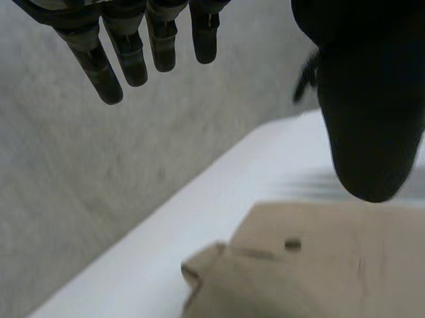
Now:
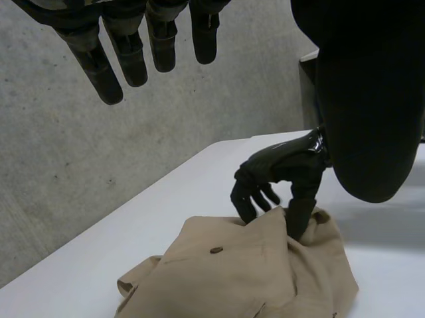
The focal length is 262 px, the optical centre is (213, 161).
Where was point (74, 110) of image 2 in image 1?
[119, 104]
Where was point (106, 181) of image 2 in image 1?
[156, 173]
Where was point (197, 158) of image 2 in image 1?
[244, 142]
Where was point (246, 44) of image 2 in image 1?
[283, 17]
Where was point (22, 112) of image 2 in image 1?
[73, 112]
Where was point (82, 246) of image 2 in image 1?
[140, 237]
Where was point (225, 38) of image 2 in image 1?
[261, 13]
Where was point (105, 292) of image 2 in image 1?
[168, 281]
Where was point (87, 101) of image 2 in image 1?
[130, 95]
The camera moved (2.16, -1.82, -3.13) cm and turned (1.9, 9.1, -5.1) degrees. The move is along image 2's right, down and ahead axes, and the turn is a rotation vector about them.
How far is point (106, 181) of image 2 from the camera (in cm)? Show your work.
Same point in image 1: (156, 173)
Lens distortion: small
Without the rotation = (156, 173) rotated by (-1.9, -9.1, 5.1) degrees = (109, 175)
Shift in y = 175 - 181 = -6 px, too small to triangulate
Estimated depth ≈ 70.2 cm
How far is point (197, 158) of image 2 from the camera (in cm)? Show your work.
Same point in image 1: (244, 142)
Lens distortion: small
Without the rotation = (244, 142) rotated by (-1.9, -9.1, 5.1) degrees = (203, 152)
Shift in x = 203 - 197 = 6 px, too small to triangulate
Estimated depth ≈ 90.4 cm
